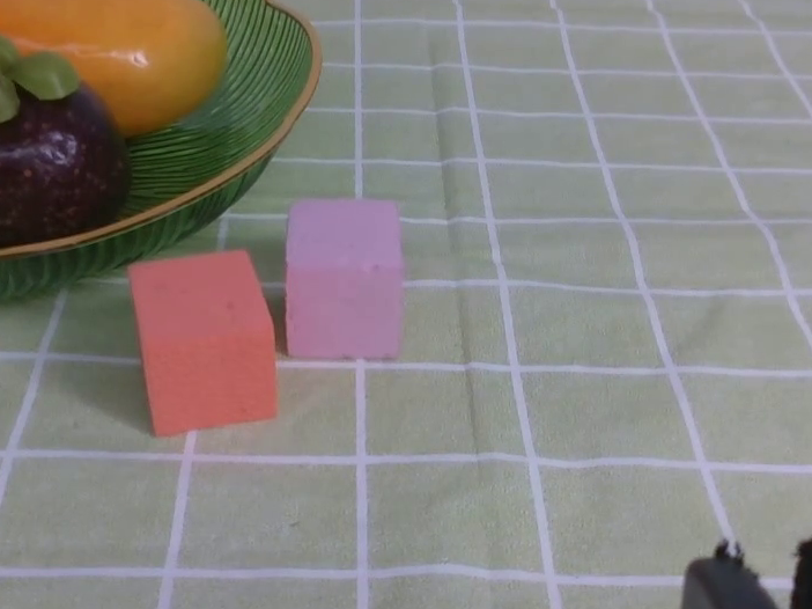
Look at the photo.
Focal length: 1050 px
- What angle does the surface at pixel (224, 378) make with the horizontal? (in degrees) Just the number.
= 89
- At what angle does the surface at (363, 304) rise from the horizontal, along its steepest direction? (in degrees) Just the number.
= 88
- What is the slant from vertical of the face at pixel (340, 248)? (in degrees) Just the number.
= 86
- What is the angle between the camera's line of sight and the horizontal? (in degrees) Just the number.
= 40
